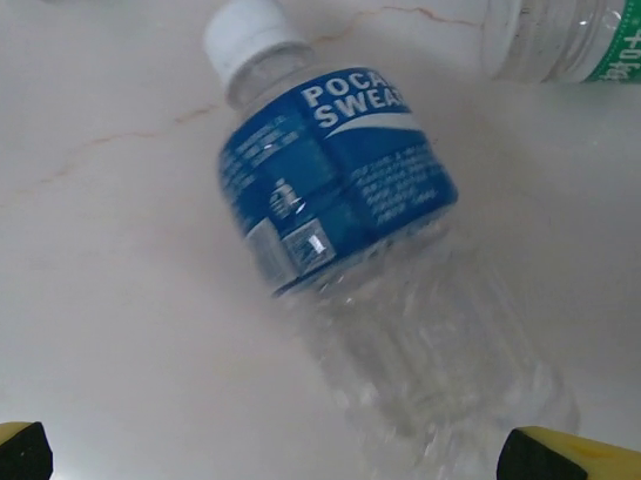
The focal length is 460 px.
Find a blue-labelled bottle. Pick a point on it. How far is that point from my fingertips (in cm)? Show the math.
Where the fingertips would meet: pixel (273, 446), depth ≈ 9.4 cm
Blue-labelled bottle: pixel (341, 194), depth ≈ 11.7 cm
Forward = object depth - fingertip depth = 11.7 - 9.4 = 2.3 cm
Right of the fingertips ≈ 1.8 cm
Down from the fingertips ≈ -5.6 cm
Distance = sqrt(forward^2 + right^2 + down^2) = sqrt(2.3^2 + 1.8^2 + (-5.6)^2) = 6.3 cm
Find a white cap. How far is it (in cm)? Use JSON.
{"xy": [249, 28], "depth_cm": 14.0}
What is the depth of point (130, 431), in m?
0.182
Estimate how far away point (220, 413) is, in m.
0.179
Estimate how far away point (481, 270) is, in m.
0.173
